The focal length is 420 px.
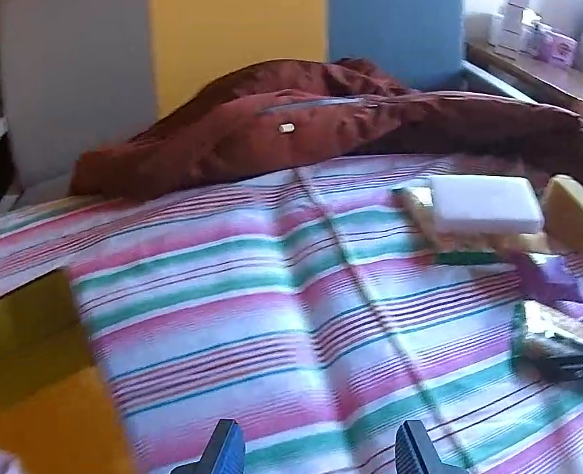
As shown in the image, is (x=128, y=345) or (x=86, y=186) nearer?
(x=128, y=345)

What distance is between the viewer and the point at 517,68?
3.277 feet

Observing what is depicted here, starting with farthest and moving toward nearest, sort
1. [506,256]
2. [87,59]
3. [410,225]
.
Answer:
[87,59], [410,225], [506,256]

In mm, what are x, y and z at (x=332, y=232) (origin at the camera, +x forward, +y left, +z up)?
(356, -34, 4)

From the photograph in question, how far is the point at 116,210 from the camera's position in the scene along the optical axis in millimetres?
395

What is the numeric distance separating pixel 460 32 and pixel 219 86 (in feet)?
2.459

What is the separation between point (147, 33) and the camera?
0.796 m

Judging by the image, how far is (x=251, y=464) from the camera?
200 mm

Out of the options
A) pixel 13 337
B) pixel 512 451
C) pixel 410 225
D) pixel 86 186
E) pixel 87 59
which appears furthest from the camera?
pixel 87 59

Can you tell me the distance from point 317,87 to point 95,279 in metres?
0.391

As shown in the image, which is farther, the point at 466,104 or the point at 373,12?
the point at 373,12

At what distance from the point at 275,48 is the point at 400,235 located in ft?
2.233

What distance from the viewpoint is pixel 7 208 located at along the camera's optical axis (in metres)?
0.830

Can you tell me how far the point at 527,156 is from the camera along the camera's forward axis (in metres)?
0.504

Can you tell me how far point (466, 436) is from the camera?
0.207m

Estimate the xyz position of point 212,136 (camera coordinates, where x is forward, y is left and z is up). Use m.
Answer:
(0.380, 0.074, 0.096)

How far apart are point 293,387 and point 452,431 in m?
0.100

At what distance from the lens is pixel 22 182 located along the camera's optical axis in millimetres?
867

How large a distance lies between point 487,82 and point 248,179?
790 millimetres

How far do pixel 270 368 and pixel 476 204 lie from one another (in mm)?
216

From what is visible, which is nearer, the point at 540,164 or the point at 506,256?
the point at 506,256

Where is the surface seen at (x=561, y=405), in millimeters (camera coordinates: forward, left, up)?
(222, -184, -107)

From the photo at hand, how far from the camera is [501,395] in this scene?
0.231 m
